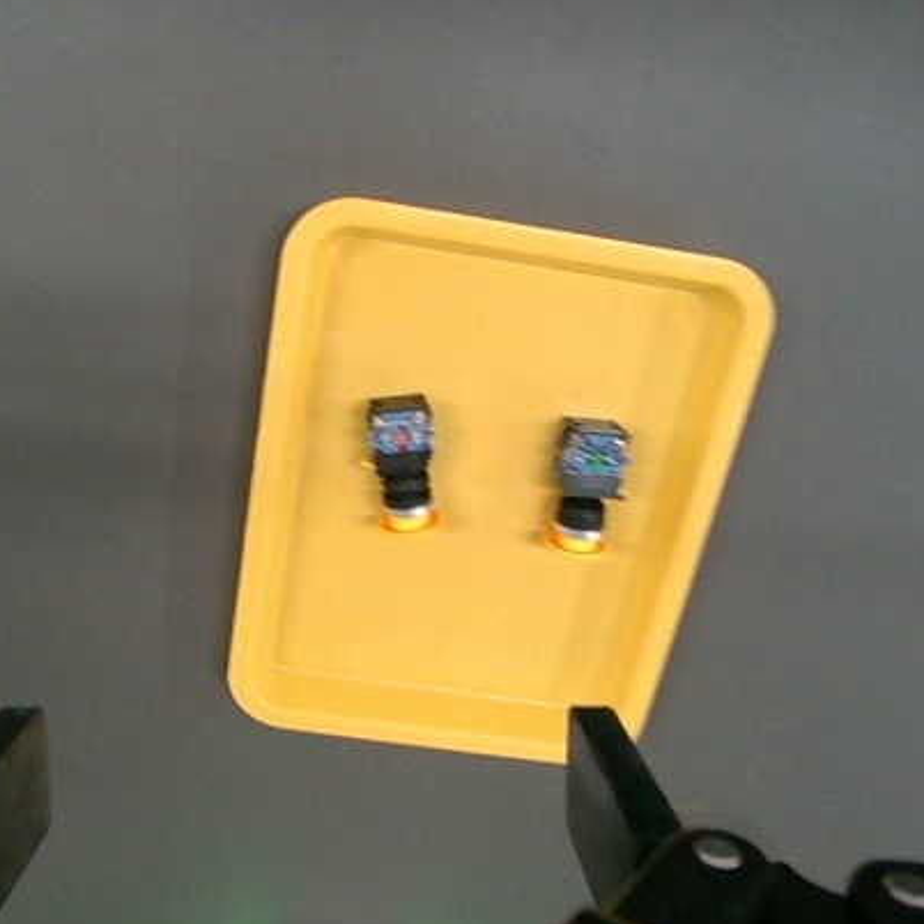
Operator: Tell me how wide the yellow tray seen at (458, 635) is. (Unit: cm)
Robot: 26.8 cm.
